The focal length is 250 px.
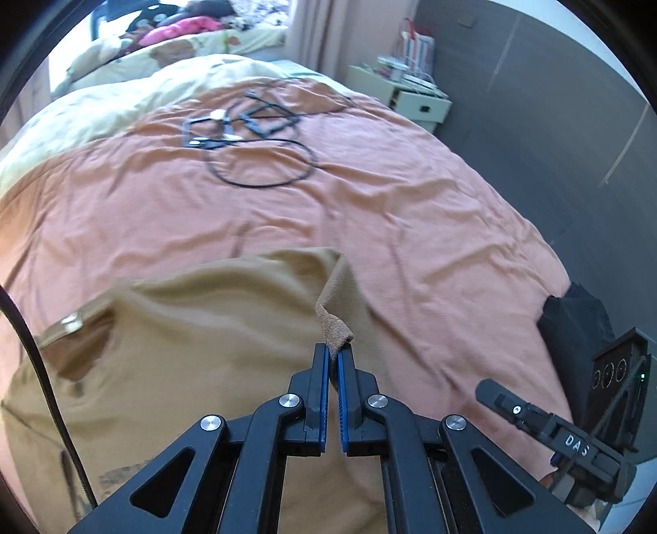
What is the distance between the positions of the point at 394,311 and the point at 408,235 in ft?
0.36

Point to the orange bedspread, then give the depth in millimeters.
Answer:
(370,196), 317 millimeters

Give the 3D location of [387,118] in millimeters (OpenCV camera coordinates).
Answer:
(135, -386, 492)

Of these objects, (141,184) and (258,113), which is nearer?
(141,184)

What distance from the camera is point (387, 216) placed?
310 mm

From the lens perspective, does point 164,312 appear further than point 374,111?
No

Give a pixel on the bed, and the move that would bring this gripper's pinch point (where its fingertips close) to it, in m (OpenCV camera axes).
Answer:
(411,229), offset (0.103, -0.103, 0.174)

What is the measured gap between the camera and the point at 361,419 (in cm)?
7.2

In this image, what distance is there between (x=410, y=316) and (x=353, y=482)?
0.530ft

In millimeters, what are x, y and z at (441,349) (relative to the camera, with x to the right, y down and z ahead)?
(108, 63, 224)

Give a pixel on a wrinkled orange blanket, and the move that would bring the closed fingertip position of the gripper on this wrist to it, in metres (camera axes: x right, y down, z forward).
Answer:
[164,229], offset (-0.199, -0.100, 0.125)

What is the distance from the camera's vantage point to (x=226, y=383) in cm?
18.3

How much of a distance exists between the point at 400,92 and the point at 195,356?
1.17m

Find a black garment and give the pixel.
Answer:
(575, 321)

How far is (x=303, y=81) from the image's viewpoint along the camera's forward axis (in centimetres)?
47.4

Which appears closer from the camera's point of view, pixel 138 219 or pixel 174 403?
pixel 174 403

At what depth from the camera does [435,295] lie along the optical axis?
25.8 centimetres

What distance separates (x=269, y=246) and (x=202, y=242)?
7.7cm

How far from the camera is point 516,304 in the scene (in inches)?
10.57

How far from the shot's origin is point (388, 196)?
323mm

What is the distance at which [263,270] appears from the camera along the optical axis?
9.28 inches

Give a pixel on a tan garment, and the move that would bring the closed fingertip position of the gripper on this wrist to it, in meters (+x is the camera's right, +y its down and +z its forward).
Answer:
(185,349), offset (-0.125, 0.022, 0.060)
